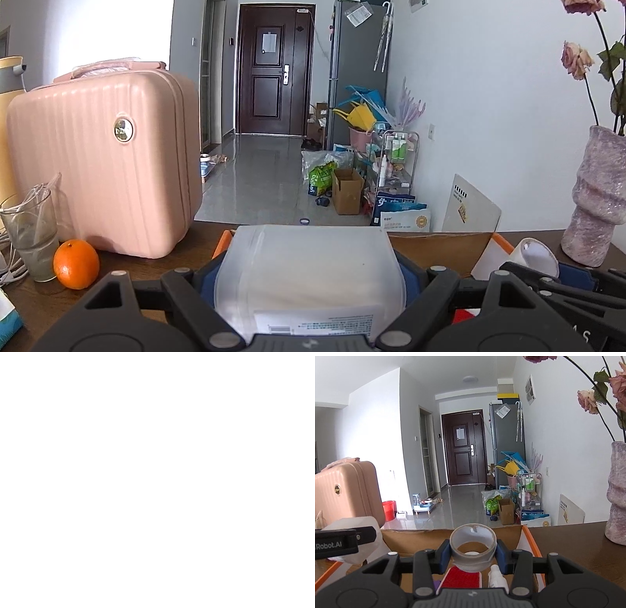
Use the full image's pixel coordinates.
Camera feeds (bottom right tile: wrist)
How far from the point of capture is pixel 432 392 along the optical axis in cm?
392.0

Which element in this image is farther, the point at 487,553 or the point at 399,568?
the point at 487,553

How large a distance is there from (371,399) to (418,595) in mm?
3397

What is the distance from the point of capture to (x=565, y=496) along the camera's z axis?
112.3cm

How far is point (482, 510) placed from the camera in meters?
2.738

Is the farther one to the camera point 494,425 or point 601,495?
point 494,425

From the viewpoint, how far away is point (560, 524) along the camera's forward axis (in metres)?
1.177

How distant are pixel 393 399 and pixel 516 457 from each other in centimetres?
226.2

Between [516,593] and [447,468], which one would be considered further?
[447,468]

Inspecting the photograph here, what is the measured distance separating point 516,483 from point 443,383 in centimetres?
300.3

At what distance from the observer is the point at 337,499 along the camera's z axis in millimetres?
332

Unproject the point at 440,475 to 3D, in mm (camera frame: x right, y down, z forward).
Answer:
(-791, -179, 4293)

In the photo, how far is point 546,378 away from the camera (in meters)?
1.201

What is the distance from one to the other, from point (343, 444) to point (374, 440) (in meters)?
0.966

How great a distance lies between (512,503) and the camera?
2.060 m

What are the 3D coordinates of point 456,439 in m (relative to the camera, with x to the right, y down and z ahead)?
(-0.398, -1.232, 4.585)

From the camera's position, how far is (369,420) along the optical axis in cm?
247.8
